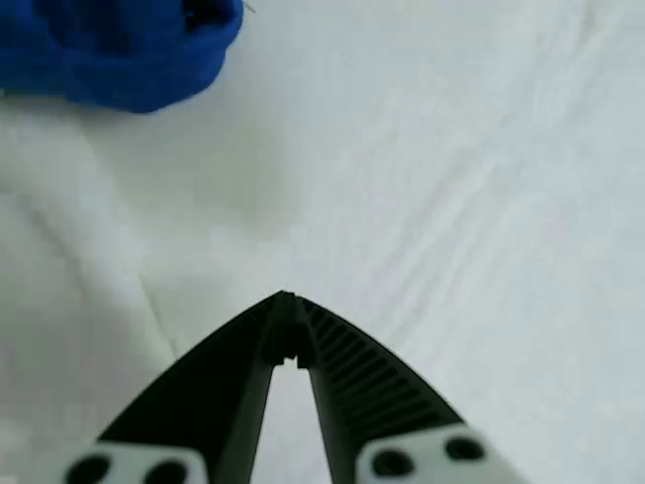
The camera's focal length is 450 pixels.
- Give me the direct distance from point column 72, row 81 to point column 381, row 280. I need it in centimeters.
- 10.9 cm.
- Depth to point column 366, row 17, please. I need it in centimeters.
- 13.7 cm.
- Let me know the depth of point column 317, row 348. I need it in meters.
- 0.106 m.
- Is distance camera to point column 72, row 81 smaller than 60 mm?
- No.
